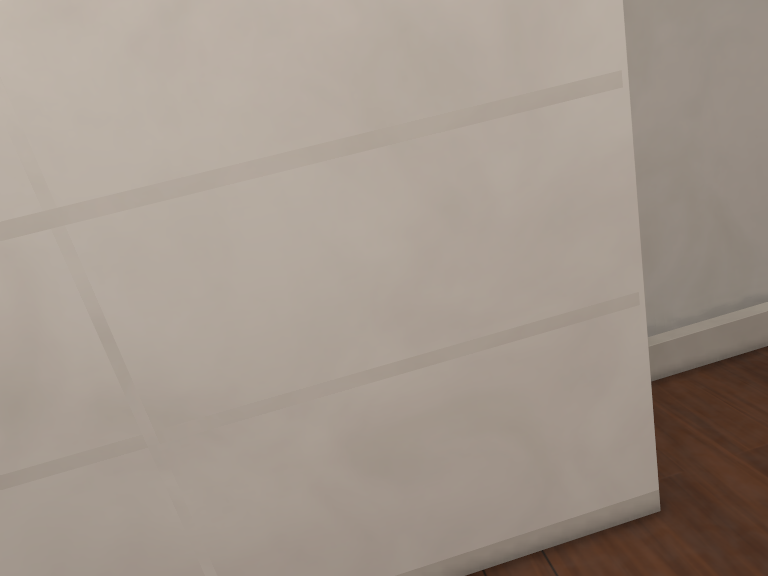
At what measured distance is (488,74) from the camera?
751mm

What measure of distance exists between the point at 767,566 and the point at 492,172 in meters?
0.865

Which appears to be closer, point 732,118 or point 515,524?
point 515,524

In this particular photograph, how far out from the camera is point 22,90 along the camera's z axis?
0.661 meters

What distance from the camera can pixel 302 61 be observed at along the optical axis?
2.314ft

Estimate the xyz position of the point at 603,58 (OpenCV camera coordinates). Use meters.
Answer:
(0.344, -0.359, 0.773)

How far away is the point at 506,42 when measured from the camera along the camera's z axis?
0.743m

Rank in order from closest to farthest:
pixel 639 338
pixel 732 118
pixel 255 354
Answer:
pixel 255 354 → pixel 639 338 → pixel 732 118

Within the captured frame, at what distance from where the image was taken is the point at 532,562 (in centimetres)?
100.5

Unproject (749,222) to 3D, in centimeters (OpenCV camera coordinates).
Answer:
(115.7, -20.7, 156.2)

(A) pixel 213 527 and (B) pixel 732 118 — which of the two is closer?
(A) pixel 213 527

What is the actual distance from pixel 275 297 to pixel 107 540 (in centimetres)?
52.9

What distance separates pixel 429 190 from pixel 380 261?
0.452 feet

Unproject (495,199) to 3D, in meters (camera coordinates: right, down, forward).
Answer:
(0.182, -0.145, 0.806)

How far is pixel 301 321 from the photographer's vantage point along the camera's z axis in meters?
0.809

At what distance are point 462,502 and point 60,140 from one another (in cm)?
90.7

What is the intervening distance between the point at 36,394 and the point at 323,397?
0.447m

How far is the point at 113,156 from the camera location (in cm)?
69.9

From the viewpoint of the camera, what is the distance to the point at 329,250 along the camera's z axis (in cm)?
78.5

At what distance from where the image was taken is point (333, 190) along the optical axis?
2.496 feet

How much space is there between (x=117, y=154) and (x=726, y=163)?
163.4cm

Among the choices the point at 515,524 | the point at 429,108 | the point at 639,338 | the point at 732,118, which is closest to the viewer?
the point at 429,108

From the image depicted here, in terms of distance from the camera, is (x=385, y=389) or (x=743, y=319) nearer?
(x=385, y=389)
